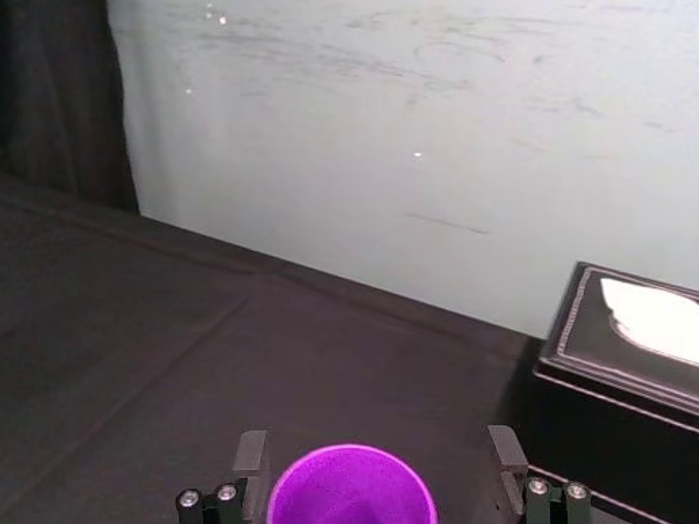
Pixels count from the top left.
The depth of the spot at column 378, row 360 is 42.9 centimeters.
Straight-line distance, the spot at column 30, row 363 to the spot at column 202, row 333: 13.4 centimeters.
The estimated depth of the spot at column 202, row 333 from the camera is 45.0 centimeters.
Between the spot at column 652, row 512 and the spot at column 371, row 416, the lens is nearest to the spot at column 652, row 512.
The distance from the camera to the spot at column 30, row 363 is 41.2 centimeters.
The spot at column 11, row 397 has a depth from the camera of 38.0 centimeters.
